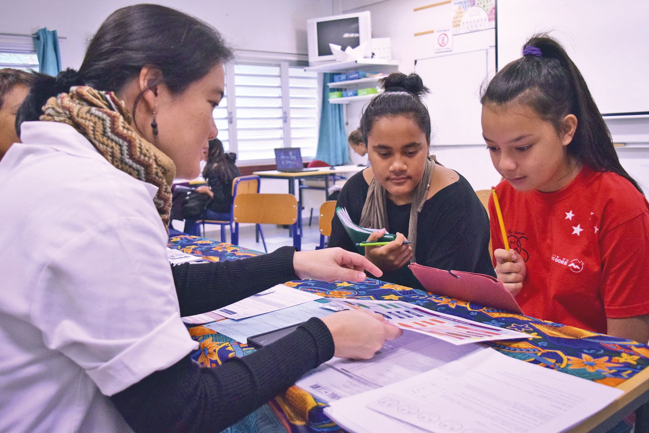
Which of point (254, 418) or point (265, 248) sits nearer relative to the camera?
point (254, 418)

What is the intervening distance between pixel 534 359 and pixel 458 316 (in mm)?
229

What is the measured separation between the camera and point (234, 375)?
685 mm

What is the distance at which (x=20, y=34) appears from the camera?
492cm

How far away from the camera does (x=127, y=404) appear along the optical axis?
0.61m

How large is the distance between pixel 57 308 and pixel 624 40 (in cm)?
426

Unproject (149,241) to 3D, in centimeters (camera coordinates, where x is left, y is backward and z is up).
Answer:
(22, -63, -3)

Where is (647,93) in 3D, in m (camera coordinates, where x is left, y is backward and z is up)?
(-2.35, -3.60, 0.89)

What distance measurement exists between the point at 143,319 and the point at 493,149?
101 centimetres

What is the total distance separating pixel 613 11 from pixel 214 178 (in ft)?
11.5

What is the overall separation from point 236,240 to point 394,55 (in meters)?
4.13

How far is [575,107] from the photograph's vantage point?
1.24 m

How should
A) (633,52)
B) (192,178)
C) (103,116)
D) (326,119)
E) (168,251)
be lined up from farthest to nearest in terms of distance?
(326,119), (633,52), (168,251), (192,178), (103,116)

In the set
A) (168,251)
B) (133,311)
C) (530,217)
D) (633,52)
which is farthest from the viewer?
(633,52)

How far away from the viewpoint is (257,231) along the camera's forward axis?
18.6 feet

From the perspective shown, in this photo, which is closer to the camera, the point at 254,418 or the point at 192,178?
the point at 254,418

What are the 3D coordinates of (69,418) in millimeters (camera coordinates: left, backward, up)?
(339, -660, -269)

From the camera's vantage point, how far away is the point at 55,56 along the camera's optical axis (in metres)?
5.01

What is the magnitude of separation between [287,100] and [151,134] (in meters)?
6.05

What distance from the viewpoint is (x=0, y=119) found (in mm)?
1812

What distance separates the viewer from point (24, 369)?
0.64 metres

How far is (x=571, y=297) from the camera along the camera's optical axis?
123cm

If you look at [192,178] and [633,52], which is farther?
[633,52]
